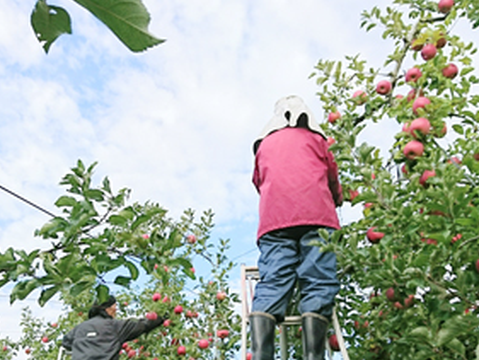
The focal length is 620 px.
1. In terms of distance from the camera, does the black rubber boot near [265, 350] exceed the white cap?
nope
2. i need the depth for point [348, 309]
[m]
3.60 m
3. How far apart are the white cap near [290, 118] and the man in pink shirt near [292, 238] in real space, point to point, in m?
0.81 m
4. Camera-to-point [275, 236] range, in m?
3.52 m
